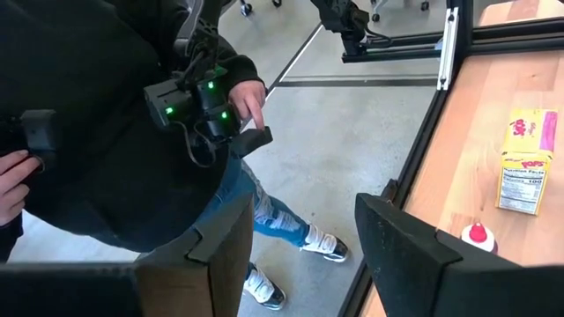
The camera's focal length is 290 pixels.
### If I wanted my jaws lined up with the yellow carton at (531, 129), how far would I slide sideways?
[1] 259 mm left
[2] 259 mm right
2

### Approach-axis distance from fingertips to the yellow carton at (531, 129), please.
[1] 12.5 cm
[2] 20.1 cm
2

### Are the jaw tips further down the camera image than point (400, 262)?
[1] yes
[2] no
2

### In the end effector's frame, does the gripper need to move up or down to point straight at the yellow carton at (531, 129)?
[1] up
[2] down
2

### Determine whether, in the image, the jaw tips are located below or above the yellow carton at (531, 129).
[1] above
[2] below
2

